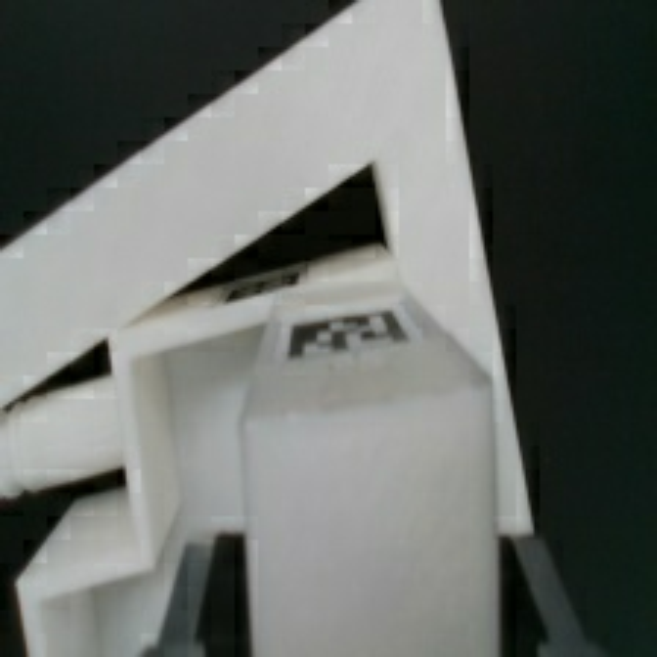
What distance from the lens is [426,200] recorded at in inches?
4.45

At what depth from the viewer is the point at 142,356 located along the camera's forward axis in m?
0.128

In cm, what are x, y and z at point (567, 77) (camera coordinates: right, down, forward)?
(6.7, -4.0, 13.4)

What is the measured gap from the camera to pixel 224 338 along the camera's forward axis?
0.466 ft

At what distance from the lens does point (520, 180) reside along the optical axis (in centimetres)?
13.7

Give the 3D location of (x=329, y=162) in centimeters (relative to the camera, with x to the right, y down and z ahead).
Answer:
(-0.1, -2.2, 11.2)

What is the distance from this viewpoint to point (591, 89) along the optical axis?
13.4 centimetres

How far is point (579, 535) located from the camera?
0.489 feet

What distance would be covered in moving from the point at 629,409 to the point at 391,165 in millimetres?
92

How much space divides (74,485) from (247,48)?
0.094m

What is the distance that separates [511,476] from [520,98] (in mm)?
61

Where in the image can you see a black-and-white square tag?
[347,332]

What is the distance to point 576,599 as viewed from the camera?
0.151 meters

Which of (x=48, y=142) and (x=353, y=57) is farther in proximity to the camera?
(x=48, y=142)

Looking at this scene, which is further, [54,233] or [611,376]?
[611,376]

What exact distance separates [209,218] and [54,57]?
0.063m

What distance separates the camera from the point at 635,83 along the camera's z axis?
0.438 ft
